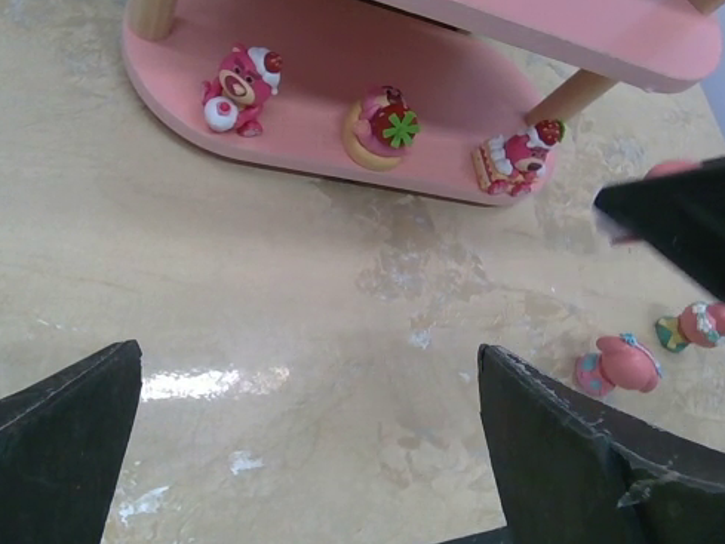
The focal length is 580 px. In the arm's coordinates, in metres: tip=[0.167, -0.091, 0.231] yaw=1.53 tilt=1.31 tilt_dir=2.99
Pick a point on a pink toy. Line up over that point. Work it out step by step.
Pink toy: pixel (245, 82)
Going straight down, the gripper lands at: (166, 457)
Error right in the image ~ 0.008 m
Error up in the image ~ 0.219 m
Image right, in the arm's axes = (cos(yaw), sin(yaw)) = (cos(1.53), sin(1.53)) = (0.041, 0.999)
Image up, in the arm's axes = (-sin(yaw), cos(yaw)) = (-0.999, 0.041)
Move = error right * image right + error up * image up = 0.008 * (0.041, 0.999) + 0.219 * (-0.999, 0.041) = (-0.218, 0.017) m
Goal = tip + move = (0.167, -0.091) + (-0.218, 0.017) = (-0.051, -0.074) m
Length of the move = sqrt((-0.218)**2 + 0.017**2) = 0.219 m
Lined up to begin with (within 0.02 m)? 0.219 >= 0.02, so no
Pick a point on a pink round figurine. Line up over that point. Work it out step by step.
Pink round figurine: pixel (623, 363)
Going straight down, the gripper lands at: (166, 457)
Error right in the image ~ 0.338 m
Error up in the image ~ 0.083 m
Image right, in the arm's axes = (cos(yaw), sin(yaw)) = (cos(1.53), sin(1.53)) = (0.041, 0.999)
Image up, in the arm's axes = (-sin(yaw), cos(yaw)) = (-0.999, 0.041)
Move = error right * image right + error up * image up = 0.338 * (0.041, 0.999) + 0.083 * (-0.999, 0.041) = (-0.069, 0.341) m
Goal = tip + move = (0.167, -0.091) + (-0.069, 0.341) = (0.098, 0.250) m
Length of the move = sqrt((-0.069)**2 + 0.341**2) = 0.348 m
Lined up to begin with (within 0.02 m)? 0.348 >= 0.02, so no
